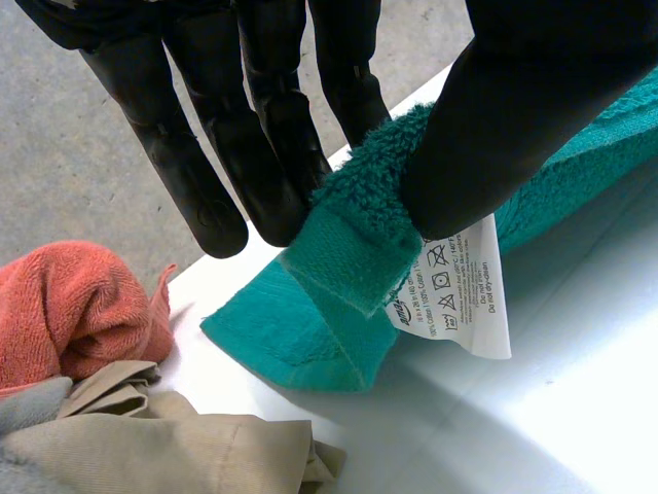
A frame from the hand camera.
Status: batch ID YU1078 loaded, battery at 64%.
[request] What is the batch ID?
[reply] YU1078
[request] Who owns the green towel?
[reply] Can't tell from the photo
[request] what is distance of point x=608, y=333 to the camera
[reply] About 6.8 in
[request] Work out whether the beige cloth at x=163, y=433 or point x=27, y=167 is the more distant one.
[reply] Point x=27, y=167
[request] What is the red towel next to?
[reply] A beige cloth
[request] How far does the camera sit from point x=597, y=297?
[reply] About 7.5 in
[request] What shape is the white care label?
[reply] The white care label is roughly rectangular.
